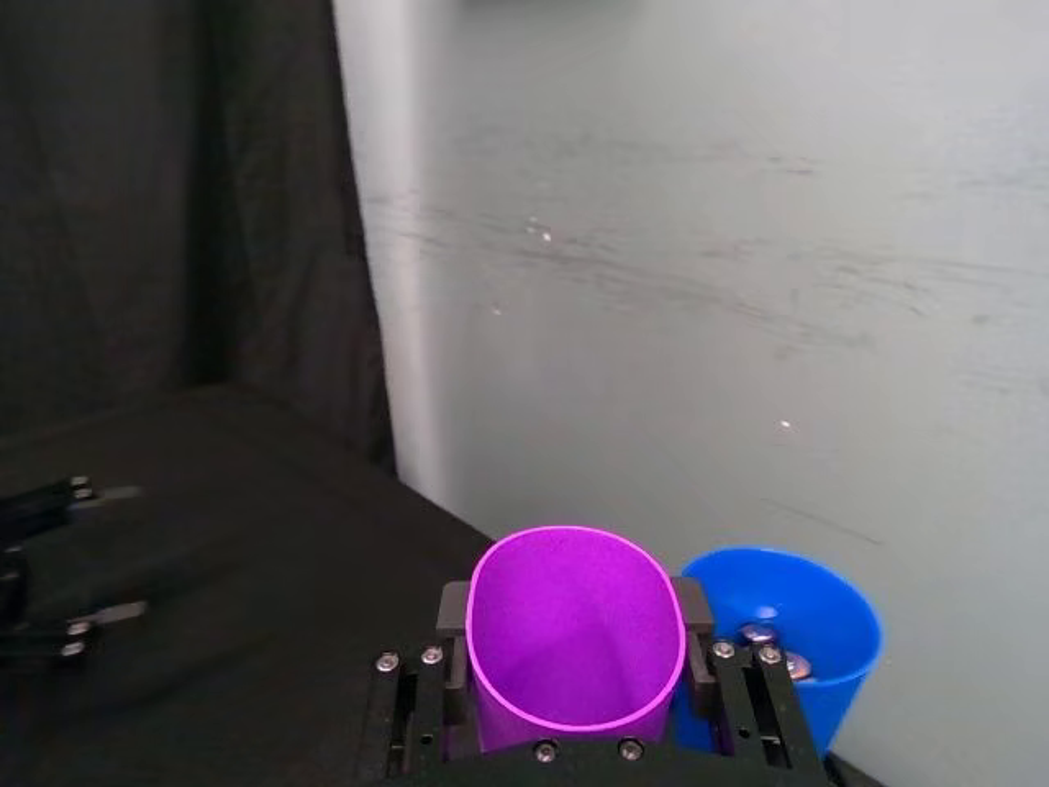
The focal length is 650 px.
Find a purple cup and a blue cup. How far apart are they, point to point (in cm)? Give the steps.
Purple cup: pixel (574, 614), depth: about 17.1 cm
Blue cup: pixel (825, 622), depth: about 22.3 cm
Offset in the image plane: about 9.4 cm
Depth offset = 22.3 - 17.1 = 5.2 cm
Total distance = sqrt(offset in the image plane^2 + depth offset^2) = sqrt(9.4^2 + 5.2^2) = 10.7 cm
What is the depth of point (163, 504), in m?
0.569
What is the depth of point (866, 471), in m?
0.597
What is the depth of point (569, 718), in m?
0.178
